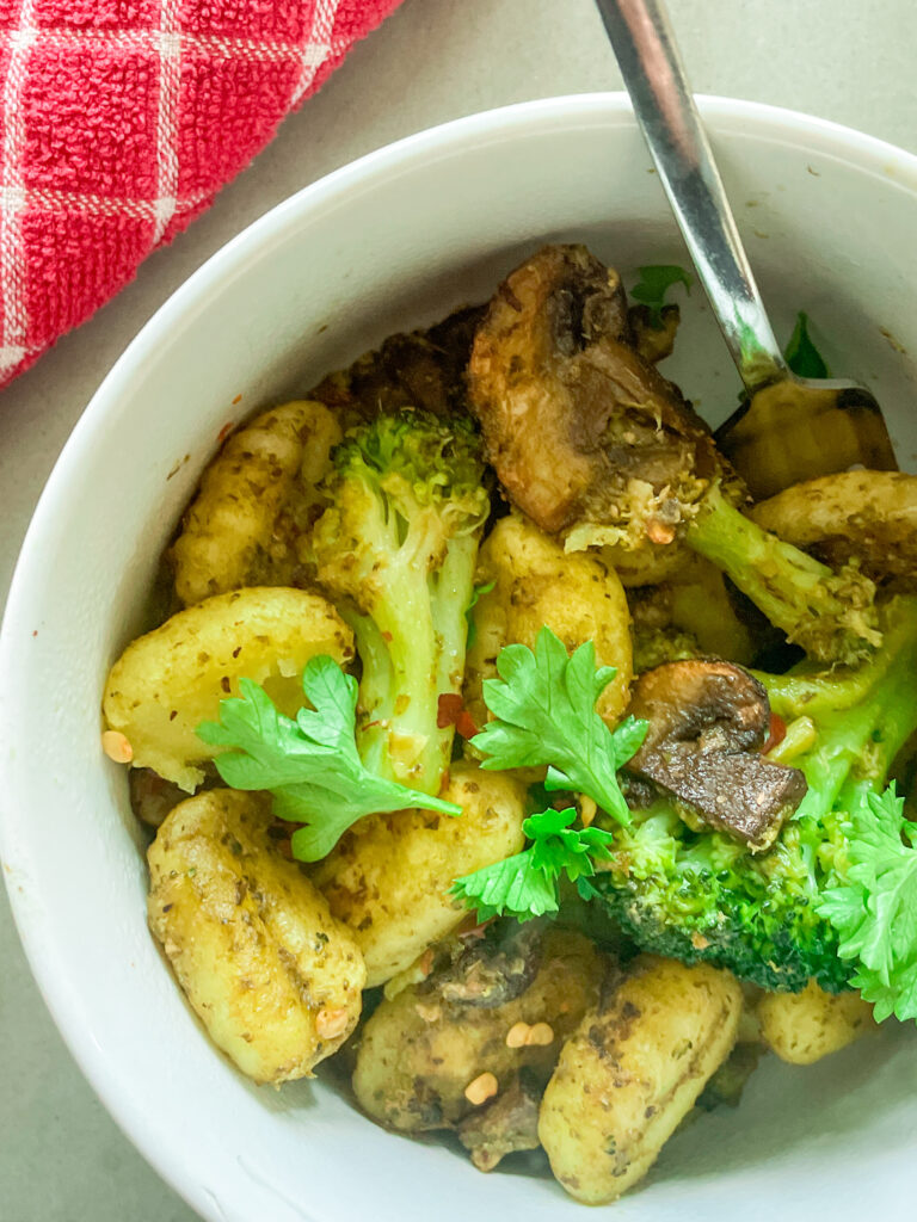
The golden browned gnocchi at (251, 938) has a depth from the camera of 202 mm.
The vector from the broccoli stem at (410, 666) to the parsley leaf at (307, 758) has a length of 18 mm.
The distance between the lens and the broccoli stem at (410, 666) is 212 mm.
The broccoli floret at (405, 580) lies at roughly 213 mm from the camera.
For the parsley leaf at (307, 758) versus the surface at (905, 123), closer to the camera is the parsley leaf at (307, 758).
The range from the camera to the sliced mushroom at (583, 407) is 211 mm.
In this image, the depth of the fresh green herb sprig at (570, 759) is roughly 206 mm.
